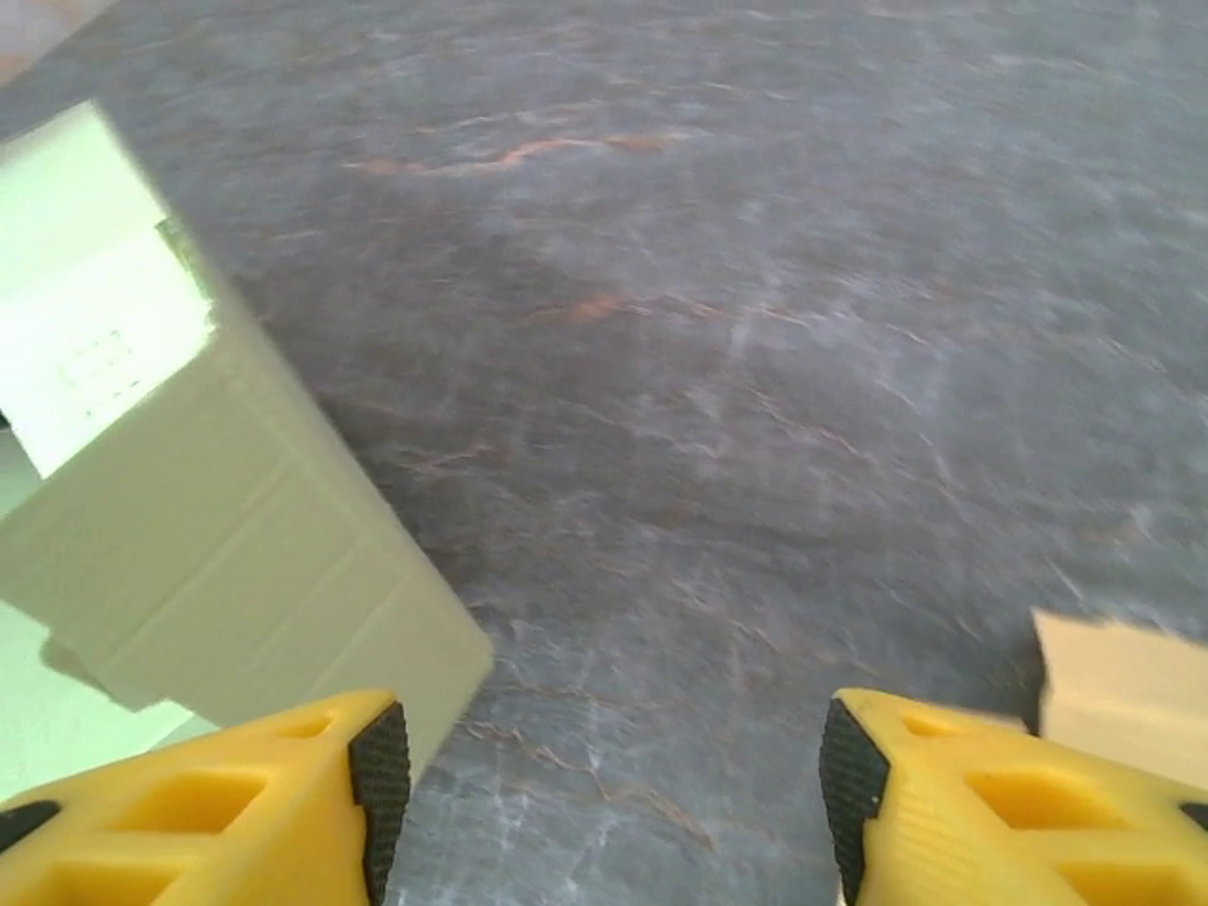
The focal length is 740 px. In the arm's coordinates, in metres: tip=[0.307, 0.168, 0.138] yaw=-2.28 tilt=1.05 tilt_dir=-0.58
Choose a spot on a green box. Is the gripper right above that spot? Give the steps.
Green box: pixel (208, 529)
Where the gripper would land: (715, 829)
Error right in the picture ≈ -0.062 m
Error up in the picture ≈ 0.030 m
Picture right, in the arm's axes = (cos(yaw), sin(yaw)) = (cos(-2.28), sin(-2.28)) = (-0.651, -0.759)
Picture up, in the arm's axes = (-sin(yaw), cos(yaw)) = (0.759, -0.651)
Move = error right × picture right + error up × picture up = -0.062 × (-0.651, -0.759) + 0.030 × (0.759, -0.651) = (0.063, 0.028) m
Goal = tip + move = (0.307, 0.168) + (0.063, 0.028) = (0.370, 0.196) m
Length of the move = √(0.063² + 0.028²) = 0.069 m
Lined up (within 0.02 m)? 0.069 ≥ 0.02, so no
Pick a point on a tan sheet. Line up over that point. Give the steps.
Tan sheet: pixel (1124, 689)
Where the gripper would land: (715, 829)
Error right in the picture ≈ 0.097 m
Error up in the picture ≈ 0.023 m
Picture right, in the arm's axes = (cos(yaw), sin(yaw)) = (cos(-2.28), sin(-2.28)) = (-0.651, -0.759)
Picture up, in the arm's axes = (-sin(yaw), cos(yaw)) = (0.759, -0.651)
Move = error right × picture right + error up × picture up = 0.097 × (-0.651, -0.759) + 0.023 × (0.759, -0.651) = (-0.046, -0.089) m
Goal = tip + move = (0.307, 0.168) + (-0.046, -0.089) = (0.261, 0.079) m
Length of the move = √((-0.046)² + (-0.089)²) = 0.100 m
Lined up before the move (within 0.02 m)? 0.100 ≥ 0.02, so no
